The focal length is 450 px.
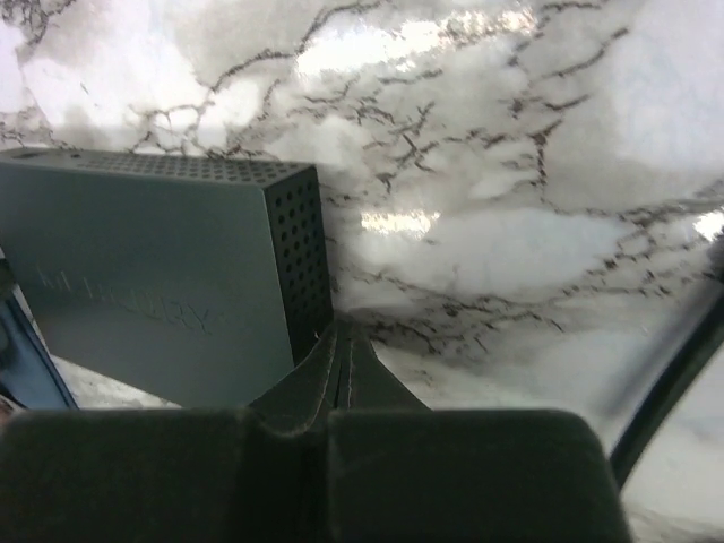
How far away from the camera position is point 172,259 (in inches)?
5.71

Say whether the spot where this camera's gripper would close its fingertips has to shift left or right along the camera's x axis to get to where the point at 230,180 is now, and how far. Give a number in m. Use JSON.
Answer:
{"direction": "left", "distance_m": 0.031}

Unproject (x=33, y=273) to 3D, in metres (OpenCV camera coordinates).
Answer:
(-0.146, 0.000, 0.193)

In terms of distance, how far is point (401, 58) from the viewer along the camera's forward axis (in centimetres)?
10.9

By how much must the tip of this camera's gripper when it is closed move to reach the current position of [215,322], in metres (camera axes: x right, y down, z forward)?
(-0.044, -0.003, 0.001)

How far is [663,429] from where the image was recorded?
12.1 cm

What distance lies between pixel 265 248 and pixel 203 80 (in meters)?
0.060

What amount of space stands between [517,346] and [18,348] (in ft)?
1.052

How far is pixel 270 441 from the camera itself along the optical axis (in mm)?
42

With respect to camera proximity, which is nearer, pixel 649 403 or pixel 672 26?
pixel 672 26

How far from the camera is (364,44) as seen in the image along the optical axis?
11.2cm

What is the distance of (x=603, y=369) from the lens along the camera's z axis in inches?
4.76

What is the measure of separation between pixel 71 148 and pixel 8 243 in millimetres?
52

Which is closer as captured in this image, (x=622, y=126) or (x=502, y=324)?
(x=622, y=126)

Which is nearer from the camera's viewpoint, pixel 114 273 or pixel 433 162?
pixel 433 162

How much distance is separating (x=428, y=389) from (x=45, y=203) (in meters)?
0.157

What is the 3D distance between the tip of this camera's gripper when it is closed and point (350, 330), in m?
0.016

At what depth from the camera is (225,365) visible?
6.23 inches

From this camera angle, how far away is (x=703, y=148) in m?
0.090

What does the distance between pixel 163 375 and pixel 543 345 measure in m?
0.146

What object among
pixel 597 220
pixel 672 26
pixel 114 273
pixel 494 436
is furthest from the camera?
pixel 114 273

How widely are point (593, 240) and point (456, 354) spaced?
2.15 inches

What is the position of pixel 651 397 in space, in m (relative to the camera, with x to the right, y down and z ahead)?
(0.076, 0.033, 0.116)

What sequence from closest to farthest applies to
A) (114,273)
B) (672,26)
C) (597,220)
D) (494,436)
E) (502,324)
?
1. (494,436)
2. (672,26)
3. (597,220)
4. (502,324)
5. (114,273)

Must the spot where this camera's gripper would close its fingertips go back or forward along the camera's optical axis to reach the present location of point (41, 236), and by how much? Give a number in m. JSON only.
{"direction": "forward", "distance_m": 0.027}

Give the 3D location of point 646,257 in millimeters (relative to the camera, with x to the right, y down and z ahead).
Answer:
(66, -4, 104)

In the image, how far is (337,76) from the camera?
11.9 cm
